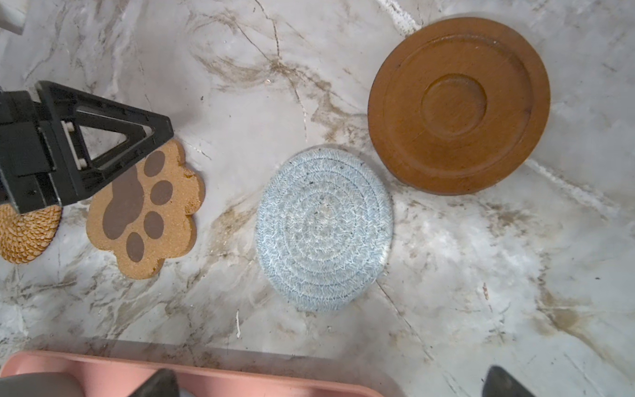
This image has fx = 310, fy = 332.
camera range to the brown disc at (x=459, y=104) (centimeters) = 20.1
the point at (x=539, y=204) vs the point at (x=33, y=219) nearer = point at (x=539, y=204)
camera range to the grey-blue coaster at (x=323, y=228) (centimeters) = 22.2
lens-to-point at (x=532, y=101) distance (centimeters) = 18.4
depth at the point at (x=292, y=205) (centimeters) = 23.2
